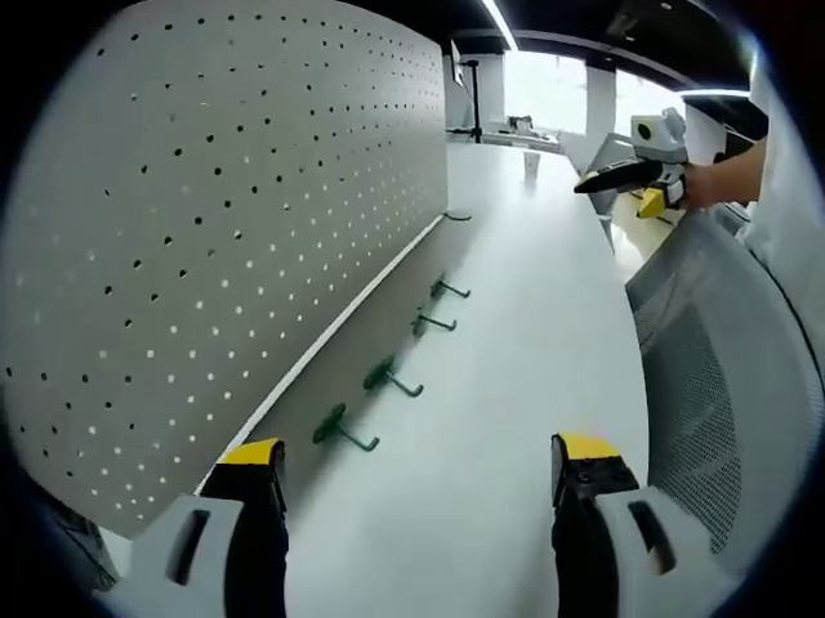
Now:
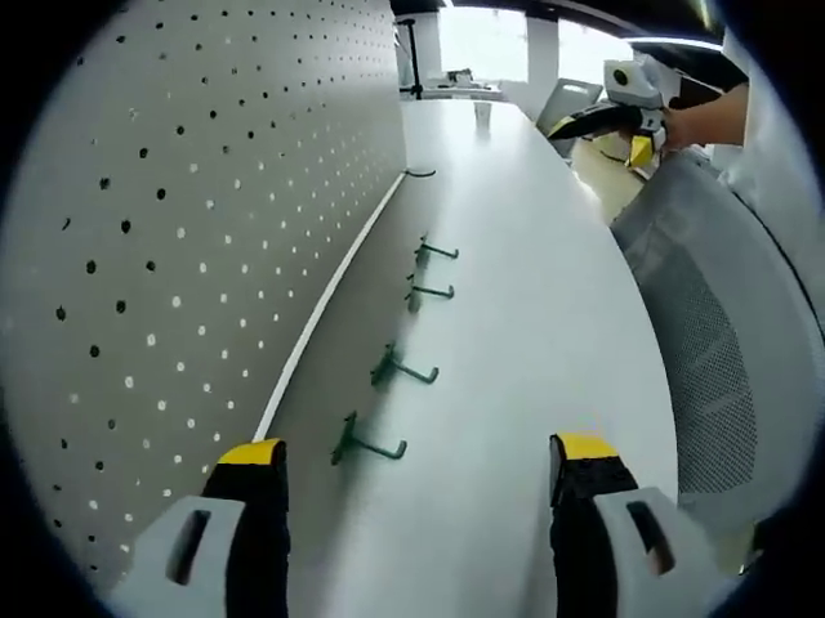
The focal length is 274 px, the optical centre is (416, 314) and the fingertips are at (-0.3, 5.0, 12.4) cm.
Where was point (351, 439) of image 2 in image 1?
[335, 426]
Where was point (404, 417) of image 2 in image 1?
[383, 420]
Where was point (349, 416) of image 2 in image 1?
[338, 407]
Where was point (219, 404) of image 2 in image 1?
[218, 393]
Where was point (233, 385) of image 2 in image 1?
[233, 381]
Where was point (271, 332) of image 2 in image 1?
[275, 347]
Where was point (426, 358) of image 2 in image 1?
[416, 376]
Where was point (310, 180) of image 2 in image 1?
[346, 212]
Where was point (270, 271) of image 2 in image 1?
[283, 295]
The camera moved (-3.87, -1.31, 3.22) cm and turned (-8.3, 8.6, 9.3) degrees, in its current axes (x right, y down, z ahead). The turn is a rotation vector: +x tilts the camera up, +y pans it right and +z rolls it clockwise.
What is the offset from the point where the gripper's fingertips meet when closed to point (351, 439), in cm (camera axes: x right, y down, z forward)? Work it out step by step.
In image 1: (335, 426)
Lens distortion: small
Without the rotation = (335, 426) rotated by (8.3, -8.6, -9.3) degrees = (310, 401)
Parallax in x = 310 - 351 = -41 px
Pixels from centre = 310 - 416 = -106 px
Depth = (focal length × move right - pixels from centre × move ahead) / parallax = (274 × (-3.87) - (-106) × 3.22) / (-41) = (-1060.38 - (-341.32)) / (-41) = -719.06 / (-41) = 17.5 cm
Right of the camera ≈ -4.5 cm
Down from the camera ≈ 8.8 cm
Offset = (right, down, depth) - fingertips = (-4.5, 8.8, 17.5) - (-0.3, 5.0, 12.4) = (-4.2, 3.8, 5.1) cm
If I closed now, would that point be between the fingertips? no
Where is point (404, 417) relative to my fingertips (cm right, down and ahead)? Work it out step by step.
In image 1: (383, 420)
Lens distortion: small
Without the rotation = (383, 420) rotated by (8.3, -8.6, -9.3) degrees = (357, 386)
Parallax in x = 357 - 404 = -47 px
Pixels from centre = 357 - 416 = -59 px
Depth = (focal length × move right - pixels from centre × move ahead) / parallax = (274 × (-3.87) - (-59) × 3.22) / (-47) = (-1060.38 - (-189.98)) / (-47) = -870.4 / (-47) = 18.5 cm
Right of the camera ≈ -0.9 cm
Down from the camera ≈ 7.4 cm
Offset = (right, down, depth) - fingertips = (-0.9, 7.4, 18.5) - (-0.3, 5.0, 12.4) = (-0.6, 2.4, 6.1) cm
If I closed now, would that point be between the fingertips? no
